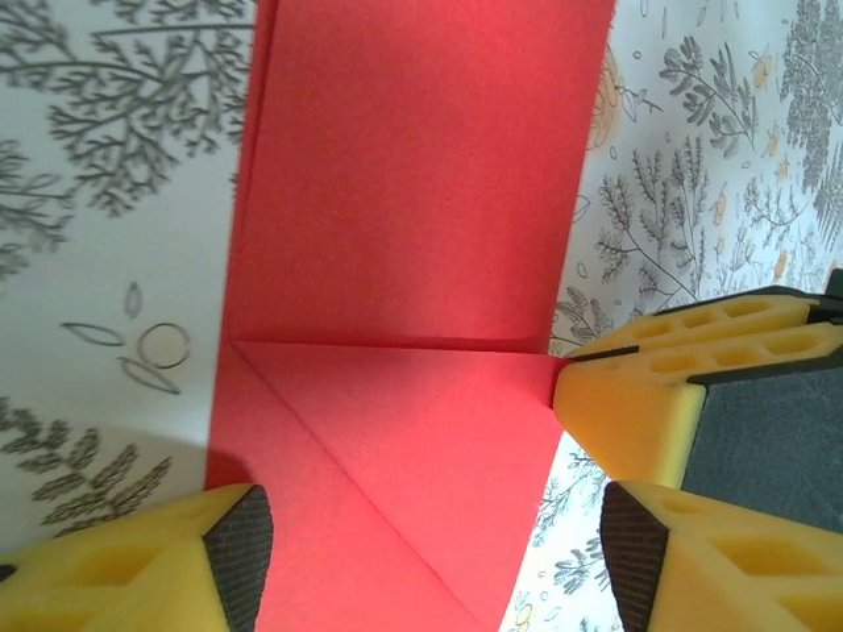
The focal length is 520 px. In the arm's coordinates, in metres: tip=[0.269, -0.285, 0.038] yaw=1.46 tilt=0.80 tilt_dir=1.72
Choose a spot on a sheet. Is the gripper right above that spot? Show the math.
Sheet: at (408, 198)
Where the gripper would land: (357, 457)
Offset right in the picture ≈ 0.015 m
Offset up in the picture ≈ 0.054 m
Picture right, in the arm's axes = (cos(yaw), sin(yaw)) = (cos(1.46), sin(1.46)) = (0.111, 0.994)
Picture up, in the arm's axes = (-sin(yaw), cos(yaw)) = (-0.994, 0.111)
Move = offset right × picture right + offset up × picture up = 0.015 × (0.111, 0.994) + 0.054 × (-0.994, 0.111) = (-0.052, 0.021) m
New position = tip + move = (0.269, -0.285) + (-0.052, 0.021) = (0.217, -0.264) m
Distance to move = √((-0.052)² + 0.021²) = 0.056 m
Lined up (within 0.02 m)? 0.056 ≥ 0.02, so no
